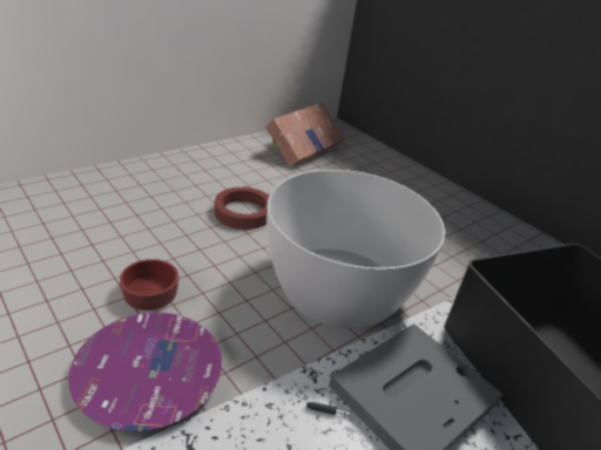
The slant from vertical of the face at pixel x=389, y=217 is 12°.
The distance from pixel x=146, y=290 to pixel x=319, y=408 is 0.288 m.
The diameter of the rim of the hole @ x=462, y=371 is 0.016 m.
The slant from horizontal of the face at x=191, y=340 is 17°.
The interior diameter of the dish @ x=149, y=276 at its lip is 0.068 m.
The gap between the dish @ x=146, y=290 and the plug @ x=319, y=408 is 0.228 m.
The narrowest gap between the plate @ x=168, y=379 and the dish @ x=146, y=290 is 0.014 m.
